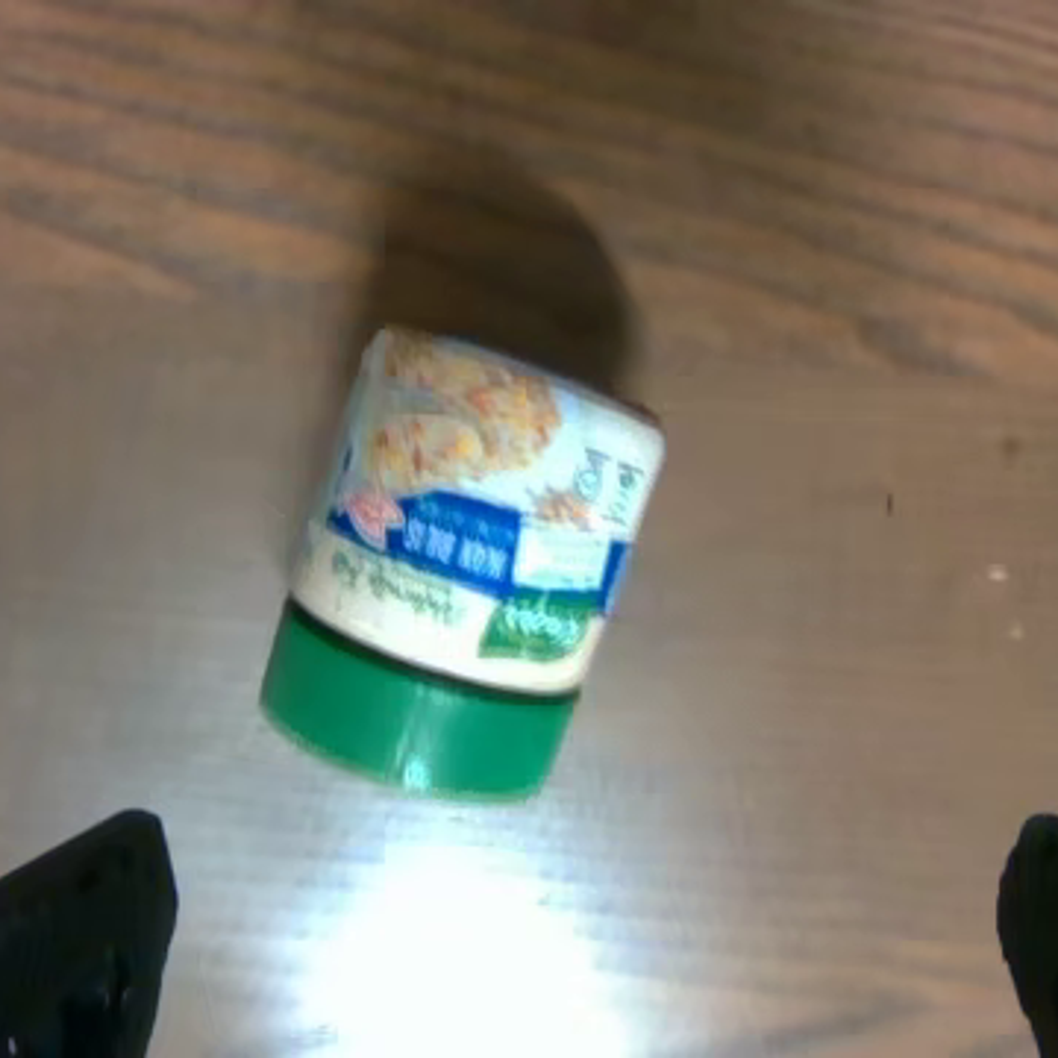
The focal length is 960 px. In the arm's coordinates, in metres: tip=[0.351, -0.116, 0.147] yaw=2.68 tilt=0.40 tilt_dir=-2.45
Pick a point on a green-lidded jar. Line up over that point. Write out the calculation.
Green-lidded jar: at (465, 548)
Spot straight below the gripper: (499, 668)
Gap right in the picture ~ -0.006 m
Gap up in the picture ~ 0.023 m
Picture right, in the arm's axes = (cos(yaw), sin(yaw)) = (cos(2.68), sin(2.68)) = (-0.895, 0.445)
Picture up, in the arm's axes = (-sin(yaw), cos(yaw)) = (-0.445, -0.895)
Move = gap right * picture right + gap up * picture up = -0.006 * (-0.895, 0.445) + 0.023 * (-0.445, -0.895) = (-0.005, -0.023) m
Goal = tip + move = (0.351, -0.116) + (-0.005, -0.023) = (0.346, -0.139) m
Distance to move = sqrt((-0.005)**2 + (-0.023)**2) = 0.024 m
Lined up already (within 0.02 m)? 0.024 >= 0.02, so no
